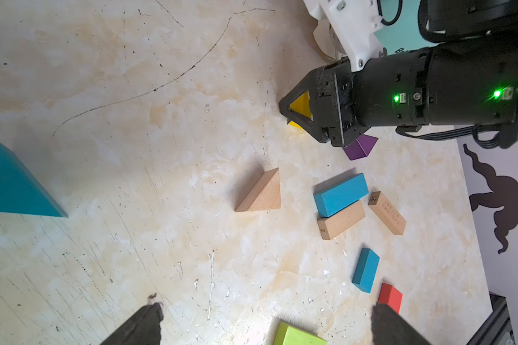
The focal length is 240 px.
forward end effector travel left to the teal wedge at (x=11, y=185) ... 6.7 centimeters
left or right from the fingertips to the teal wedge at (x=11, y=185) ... left
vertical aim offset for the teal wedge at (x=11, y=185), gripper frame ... 2.0 centimeters up
